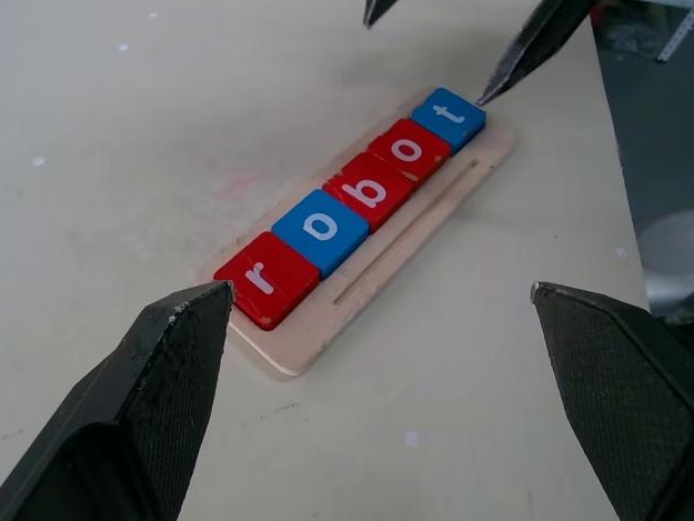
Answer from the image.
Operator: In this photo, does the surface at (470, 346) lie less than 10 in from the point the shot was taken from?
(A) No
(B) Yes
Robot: (B)
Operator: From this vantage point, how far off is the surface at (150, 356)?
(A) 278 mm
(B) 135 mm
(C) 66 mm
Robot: (C)
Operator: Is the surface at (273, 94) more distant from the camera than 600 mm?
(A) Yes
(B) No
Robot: (B)
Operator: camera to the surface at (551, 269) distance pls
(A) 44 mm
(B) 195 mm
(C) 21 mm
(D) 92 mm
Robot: (B)
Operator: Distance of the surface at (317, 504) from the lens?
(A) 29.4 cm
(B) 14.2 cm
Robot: (B)
